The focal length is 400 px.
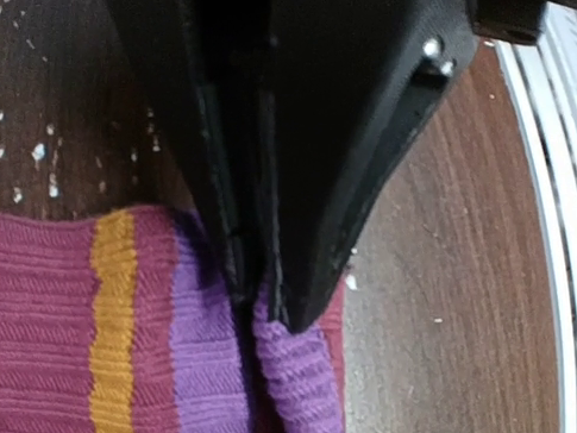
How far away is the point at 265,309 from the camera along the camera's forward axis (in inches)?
3.38

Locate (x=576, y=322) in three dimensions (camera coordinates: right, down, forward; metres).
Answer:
(0.140, 0.050, 0.155)

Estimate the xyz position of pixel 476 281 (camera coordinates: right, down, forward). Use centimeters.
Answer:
(6.8, 2.3, 13.2)

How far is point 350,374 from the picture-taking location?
0.107m

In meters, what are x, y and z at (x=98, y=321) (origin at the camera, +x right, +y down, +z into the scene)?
(-0.041, 0.021, 0.077)

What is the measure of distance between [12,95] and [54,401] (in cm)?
7.6

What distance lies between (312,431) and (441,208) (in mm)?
88

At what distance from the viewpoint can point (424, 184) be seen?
130mm

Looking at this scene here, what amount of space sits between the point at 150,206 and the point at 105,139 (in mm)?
25

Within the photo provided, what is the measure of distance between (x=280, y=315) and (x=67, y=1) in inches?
4.25

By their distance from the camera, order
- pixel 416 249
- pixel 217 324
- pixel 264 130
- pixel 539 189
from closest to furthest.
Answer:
pixel 264 130
pixel 217 324
pixel 416 249
pixel 539 189

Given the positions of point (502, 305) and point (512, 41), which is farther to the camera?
point (502, 305)

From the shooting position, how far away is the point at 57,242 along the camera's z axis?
80mm

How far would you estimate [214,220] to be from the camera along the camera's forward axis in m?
0.074

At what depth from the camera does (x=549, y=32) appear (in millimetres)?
196

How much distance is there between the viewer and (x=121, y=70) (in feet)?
0.326

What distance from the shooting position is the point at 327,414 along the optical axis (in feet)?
0.262

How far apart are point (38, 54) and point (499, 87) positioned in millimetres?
180

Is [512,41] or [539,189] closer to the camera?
[512,41]

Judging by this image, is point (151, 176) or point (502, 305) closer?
point (151, 176)

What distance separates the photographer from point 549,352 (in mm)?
144

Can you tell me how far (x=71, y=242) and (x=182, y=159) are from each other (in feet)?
0.114

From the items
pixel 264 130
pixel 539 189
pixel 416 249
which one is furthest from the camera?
pixel 539 189
